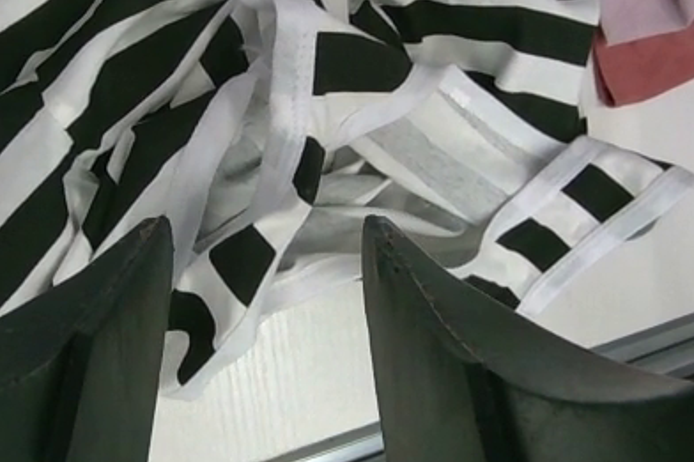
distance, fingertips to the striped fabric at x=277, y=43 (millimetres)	77
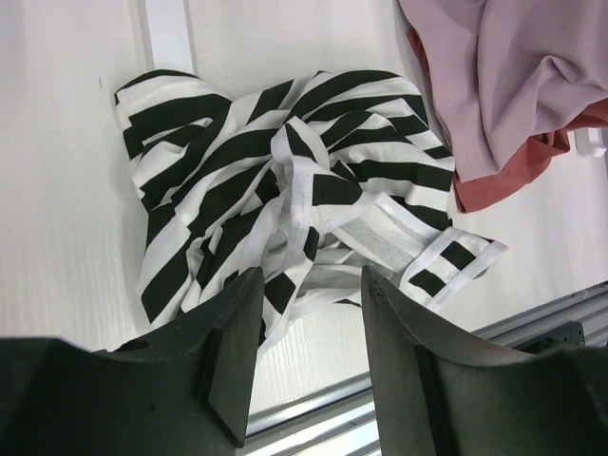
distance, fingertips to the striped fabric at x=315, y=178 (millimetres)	94
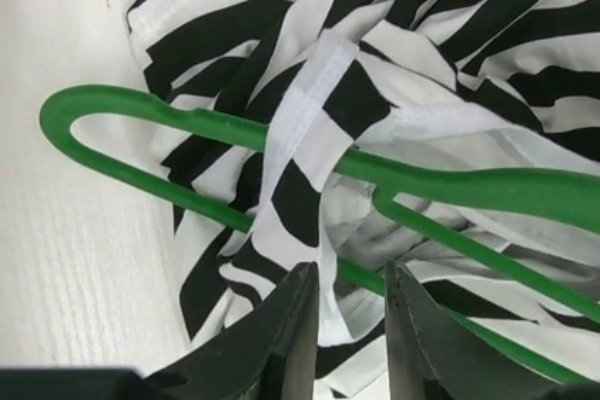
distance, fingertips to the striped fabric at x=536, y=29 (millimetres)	181
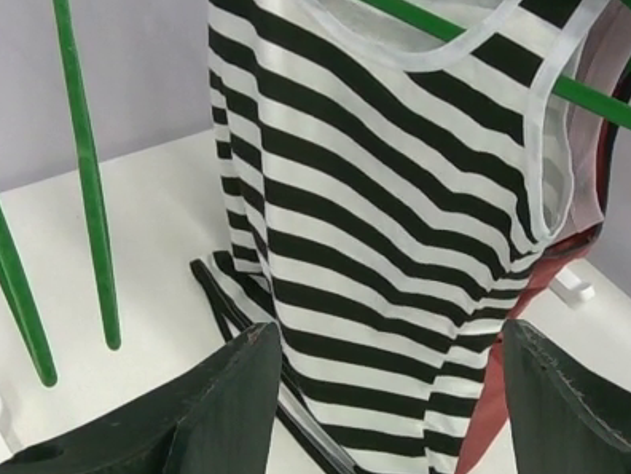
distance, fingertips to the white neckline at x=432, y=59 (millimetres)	311
